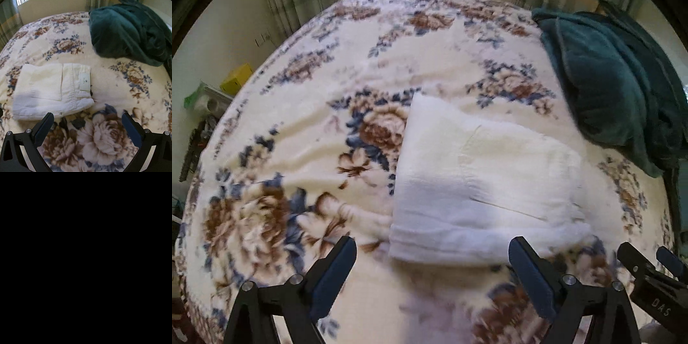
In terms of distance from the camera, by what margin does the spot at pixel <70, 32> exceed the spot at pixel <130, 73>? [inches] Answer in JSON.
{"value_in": 7.3}

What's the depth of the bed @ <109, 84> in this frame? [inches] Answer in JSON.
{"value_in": 14.2}

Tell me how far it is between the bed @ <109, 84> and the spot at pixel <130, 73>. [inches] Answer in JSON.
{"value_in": 6.2}

